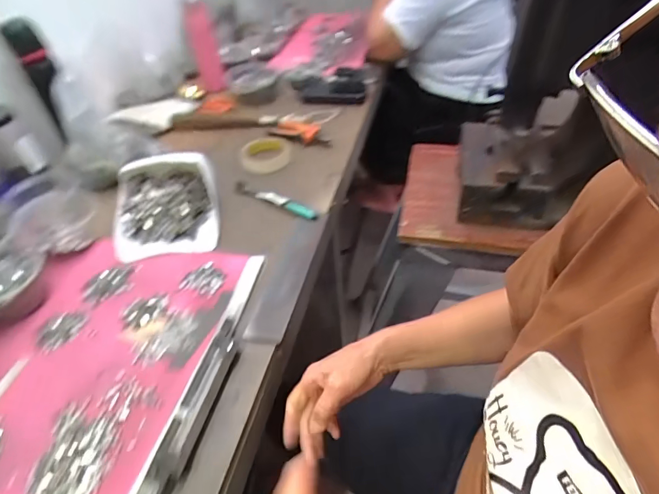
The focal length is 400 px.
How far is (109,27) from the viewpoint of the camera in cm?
89.6

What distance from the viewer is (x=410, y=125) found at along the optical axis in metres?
1.231

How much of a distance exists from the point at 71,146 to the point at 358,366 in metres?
0.626

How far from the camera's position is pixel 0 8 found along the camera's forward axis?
95.8cm

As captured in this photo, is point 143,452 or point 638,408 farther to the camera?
point 143,452

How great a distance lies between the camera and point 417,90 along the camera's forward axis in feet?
3.906

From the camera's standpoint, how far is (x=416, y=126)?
123.6 cm

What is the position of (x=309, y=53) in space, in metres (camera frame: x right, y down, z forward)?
(-0.057, -0.563, 1.154)

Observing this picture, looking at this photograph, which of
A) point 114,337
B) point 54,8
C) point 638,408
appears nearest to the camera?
point 638,408

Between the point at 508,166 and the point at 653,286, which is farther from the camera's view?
the point at 508,166

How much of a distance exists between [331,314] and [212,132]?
0.538 metres

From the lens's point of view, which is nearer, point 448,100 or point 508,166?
point 508,166

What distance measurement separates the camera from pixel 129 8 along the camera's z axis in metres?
0.859

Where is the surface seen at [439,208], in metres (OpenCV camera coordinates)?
(0.195, -0.068, 0.704)

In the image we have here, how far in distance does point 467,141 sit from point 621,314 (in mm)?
556

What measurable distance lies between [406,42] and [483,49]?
23.6 centimetres

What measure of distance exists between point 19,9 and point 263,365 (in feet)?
3.550

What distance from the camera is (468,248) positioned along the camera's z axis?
641 millimetres

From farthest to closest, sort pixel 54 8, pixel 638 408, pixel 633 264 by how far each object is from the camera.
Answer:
pixel 54 8 > pixel 633 264 > pixel 638 408

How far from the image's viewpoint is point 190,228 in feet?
2.065

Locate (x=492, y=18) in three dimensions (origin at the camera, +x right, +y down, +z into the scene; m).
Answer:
(0.445, -0.625, 1.085)

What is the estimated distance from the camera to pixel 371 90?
0.993m

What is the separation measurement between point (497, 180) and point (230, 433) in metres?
0.509
